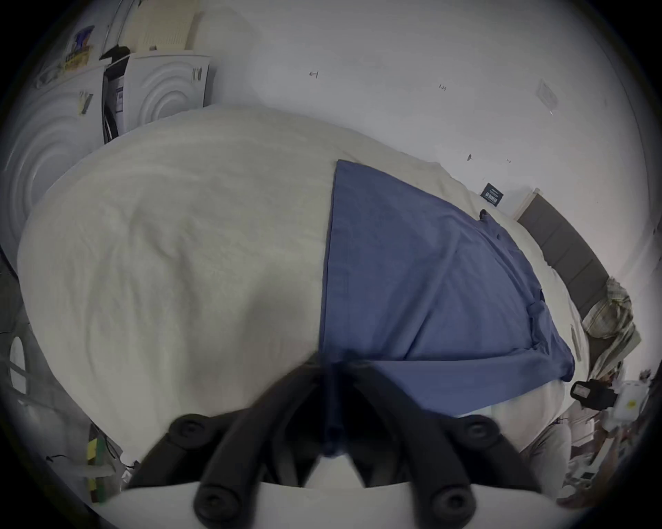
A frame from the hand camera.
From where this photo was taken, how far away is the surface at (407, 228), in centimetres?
approximately 26.7 centimetres
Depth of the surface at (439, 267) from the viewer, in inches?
approximately 9.0 inches
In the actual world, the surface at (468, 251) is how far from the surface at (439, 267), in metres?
approximately 0.129 metres
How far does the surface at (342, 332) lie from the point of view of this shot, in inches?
approximately 5.9 inches
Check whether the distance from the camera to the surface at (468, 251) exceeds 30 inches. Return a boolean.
false
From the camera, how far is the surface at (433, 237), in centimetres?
approximately 27.2 centimetres
